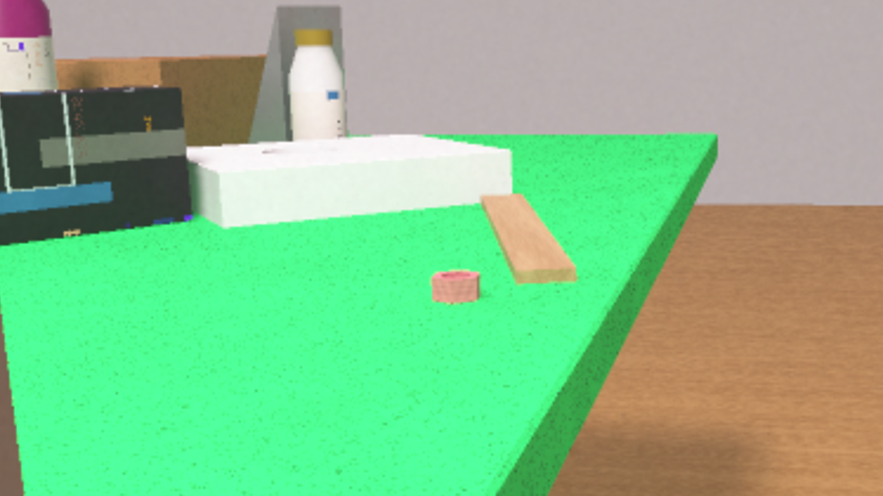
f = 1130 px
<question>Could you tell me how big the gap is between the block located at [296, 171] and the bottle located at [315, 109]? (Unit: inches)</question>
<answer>0.4</answer>
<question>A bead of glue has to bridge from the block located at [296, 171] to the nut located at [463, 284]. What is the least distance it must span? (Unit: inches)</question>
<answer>9.6</answer>
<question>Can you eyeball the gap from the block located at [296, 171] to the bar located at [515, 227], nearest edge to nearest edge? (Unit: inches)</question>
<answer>0.3</answer>
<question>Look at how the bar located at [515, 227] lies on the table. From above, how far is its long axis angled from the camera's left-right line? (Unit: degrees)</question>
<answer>88</answer>
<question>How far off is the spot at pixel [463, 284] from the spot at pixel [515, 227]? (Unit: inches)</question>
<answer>6.0</answer>
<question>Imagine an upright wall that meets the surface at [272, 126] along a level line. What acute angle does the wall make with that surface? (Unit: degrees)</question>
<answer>0</answer>
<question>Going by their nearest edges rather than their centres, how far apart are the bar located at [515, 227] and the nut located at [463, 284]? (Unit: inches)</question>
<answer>1.0</answer>
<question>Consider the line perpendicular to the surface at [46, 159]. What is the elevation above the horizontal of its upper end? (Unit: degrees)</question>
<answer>0</answer>
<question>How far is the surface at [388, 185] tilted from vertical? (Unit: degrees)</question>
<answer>0</answer>
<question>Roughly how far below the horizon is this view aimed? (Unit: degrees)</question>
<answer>10</answer>
